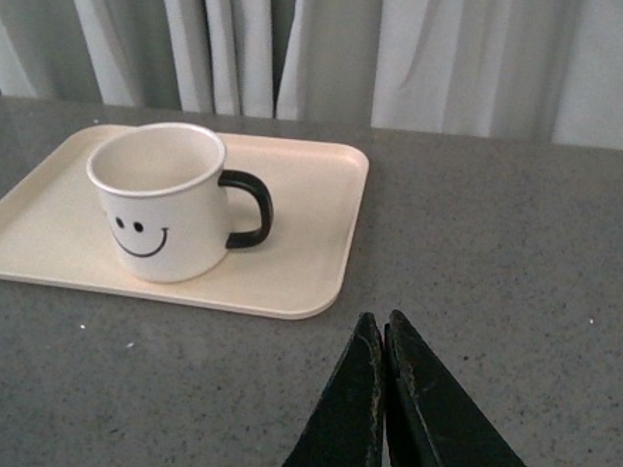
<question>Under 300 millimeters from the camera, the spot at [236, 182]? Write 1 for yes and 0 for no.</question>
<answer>0</answer>
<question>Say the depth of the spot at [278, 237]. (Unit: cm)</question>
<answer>47.6</answer>
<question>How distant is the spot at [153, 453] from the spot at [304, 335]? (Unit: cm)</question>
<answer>11.9</answer>
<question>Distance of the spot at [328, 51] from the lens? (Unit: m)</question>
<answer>0.584</answer>
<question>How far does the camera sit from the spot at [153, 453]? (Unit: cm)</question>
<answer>32.8</answer>
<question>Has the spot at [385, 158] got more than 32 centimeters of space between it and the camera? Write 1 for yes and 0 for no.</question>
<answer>1</answer>
